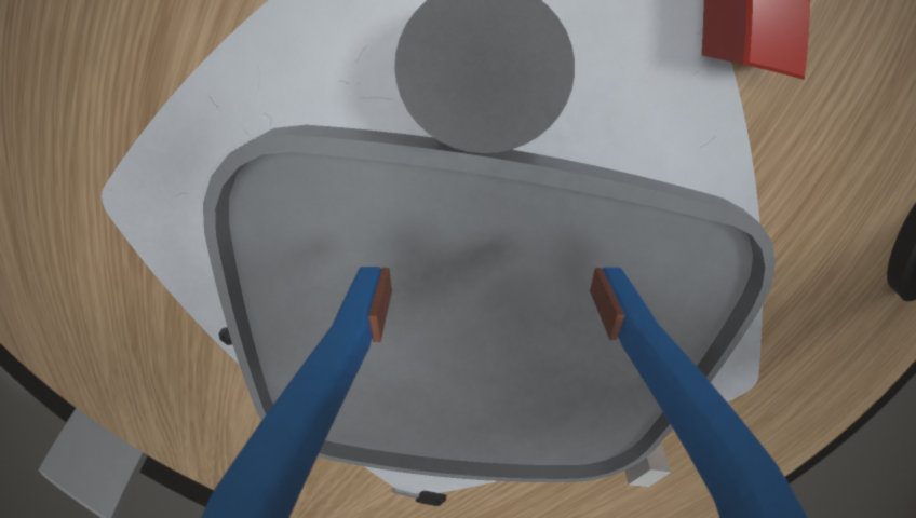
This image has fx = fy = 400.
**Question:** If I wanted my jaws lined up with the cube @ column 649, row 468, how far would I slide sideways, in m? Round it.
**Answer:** right 0.13 meters

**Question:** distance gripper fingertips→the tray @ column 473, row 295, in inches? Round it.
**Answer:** 2 inches

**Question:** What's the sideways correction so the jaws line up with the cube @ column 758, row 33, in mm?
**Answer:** right 84 millimeters

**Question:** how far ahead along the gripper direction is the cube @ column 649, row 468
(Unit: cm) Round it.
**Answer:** 2 centimeters

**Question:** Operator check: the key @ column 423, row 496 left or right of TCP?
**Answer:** left

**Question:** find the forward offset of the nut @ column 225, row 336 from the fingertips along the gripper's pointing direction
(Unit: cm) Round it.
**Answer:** 5 centimeters

